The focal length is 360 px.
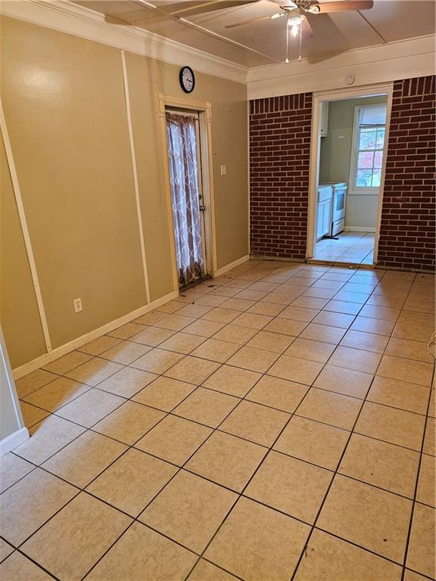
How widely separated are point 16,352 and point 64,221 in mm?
1005

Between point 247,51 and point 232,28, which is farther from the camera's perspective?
point 247,51

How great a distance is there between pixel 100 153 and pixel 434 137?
3626 mm

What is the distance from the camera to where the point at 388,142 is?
434cm

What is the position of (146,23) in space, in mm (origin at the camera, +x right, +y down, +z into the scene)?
(-588, -2200, 2994)

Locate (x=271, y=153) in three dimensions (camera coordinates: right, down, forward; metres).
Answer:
(0.75, -1.91, 5.09)

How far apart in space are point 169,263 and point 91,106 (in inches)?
64.9

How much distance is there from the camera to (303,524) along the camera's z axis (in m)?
1.46

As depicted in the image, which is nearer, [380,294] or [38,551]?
[38,551]

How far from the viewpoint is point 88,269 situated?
2992 mm

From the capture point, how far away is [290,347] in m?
2.86

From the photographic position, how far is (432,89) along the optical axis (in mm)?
3980

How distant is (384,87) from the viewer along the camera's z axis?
421 cm

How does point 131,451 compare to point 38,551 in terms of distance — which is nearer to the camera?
point 38,551

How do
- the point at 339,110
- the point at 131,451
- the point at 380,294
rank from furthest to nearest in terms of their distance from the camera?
1. the point at 339,110
2. the point at 380,294
3. the point at 131,451

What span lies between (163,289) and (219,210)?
142 cm

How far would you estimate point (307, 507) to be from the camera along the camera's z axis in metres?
1.53

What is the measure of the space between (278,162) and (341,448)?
163 inches

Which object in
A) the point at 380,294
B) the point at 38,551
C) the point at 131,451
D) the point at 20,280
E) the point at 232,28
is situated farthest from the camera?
the point at 380,294

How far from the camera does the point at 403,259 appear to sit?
4598mm

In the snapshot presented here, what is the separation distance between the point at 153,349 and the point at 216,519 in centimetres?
158

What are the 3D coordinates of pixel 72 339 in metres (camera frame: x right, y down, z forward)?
(-1.18, 0.40, 2.95)

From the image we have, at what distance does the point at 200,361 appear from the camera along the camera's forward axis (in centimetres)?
271
